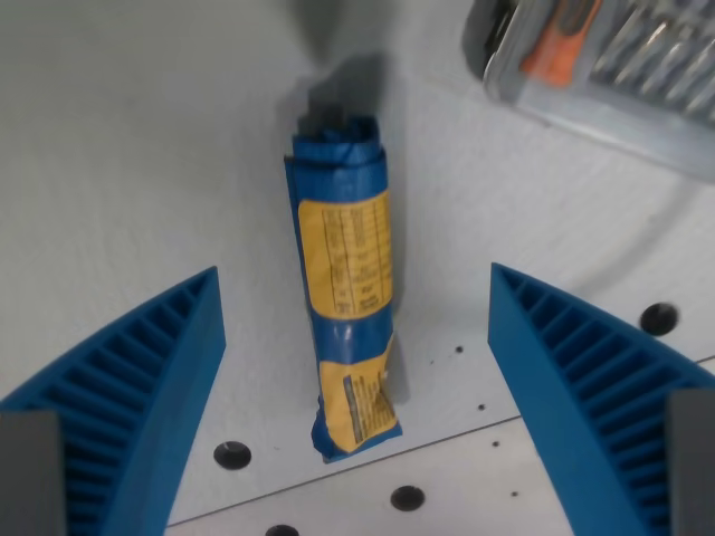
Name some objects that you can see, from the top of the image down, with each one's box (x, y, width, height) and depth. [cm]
orange screwdriver handle: [522, 0, 80, 88], 23.4 cm
clear plastic case: [484, 0, 231, 180], 23.9 cm
metal drill bit: [593, 4, 55, 69], 23.2 cm
metal drill bit: [614, 19, 57, 66], 23.6 cm
metal drill bit: [640, 26, 55, 69], 23.6 cm
metal drill bit: [666, 37, 49, 65], 23.9 cm
blue rolled wrapper: [286, 117, 115, 344], 23.5 cm

